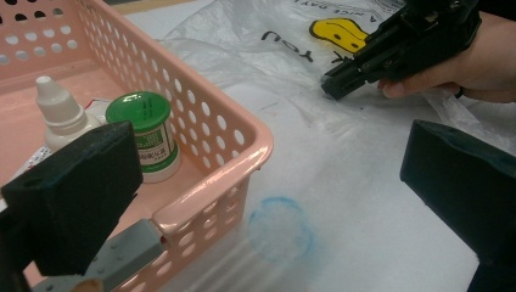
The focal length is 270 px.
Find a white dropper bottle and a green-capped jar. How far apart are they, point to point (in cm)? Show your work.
White dropper bottle: at (60, 113), depth ≈ 14.2 cm
Green-capped jar: at (145, 134), depth ≈ 16.4 cm
Offset in the image plane ≈ 3.9 cm
Depth offset = 16.4 - 14.2 = 2.2 cm
Total distance = √(offset in the image plane² + depth offset²) = √(3.9² + 2.2²) = 4.5 cm
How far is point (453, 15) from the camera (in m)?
0.202
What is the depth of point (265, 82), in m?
0.301
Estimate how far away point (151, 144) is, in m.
0.172
